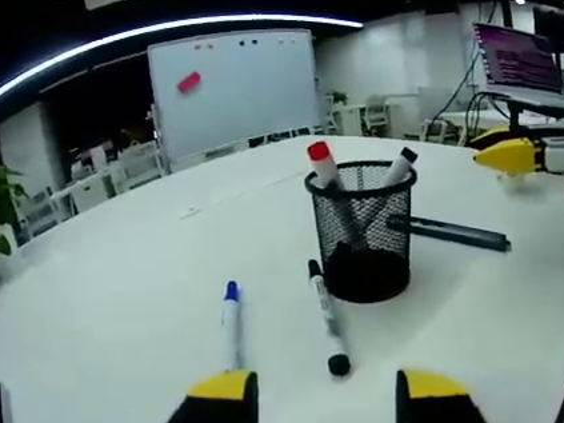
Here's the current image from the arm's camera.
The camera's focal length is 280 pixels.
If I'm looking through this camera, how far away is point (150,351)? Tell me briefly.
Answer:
Roughly 0.204 metres.
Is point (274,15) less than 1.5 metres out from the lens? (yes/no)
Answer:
No.
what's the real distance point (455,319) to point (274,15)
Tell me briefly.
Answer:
Best guess: 4.889 metres.
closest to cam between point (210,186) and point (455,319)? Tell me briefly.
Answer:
Looks like point (455,319).
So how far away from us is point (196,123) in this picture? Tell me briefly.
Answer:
I'd say 1.263 metres.
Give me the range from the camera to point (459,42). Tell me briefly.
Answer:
I'd say 3.304 metres.
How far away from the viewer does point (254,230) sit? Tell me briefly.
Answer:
The depth is 0.395 metres.
